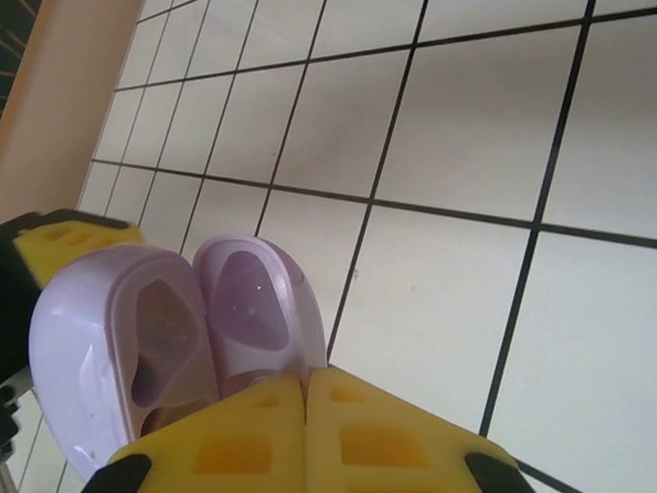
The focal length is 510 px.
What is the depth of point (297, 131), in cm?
37.3
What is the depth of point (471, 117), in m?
0.268
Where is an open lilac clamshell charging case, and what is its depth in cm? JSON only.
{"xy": [159, 343], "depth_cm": 8.9}
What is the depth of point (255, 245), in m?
0.088
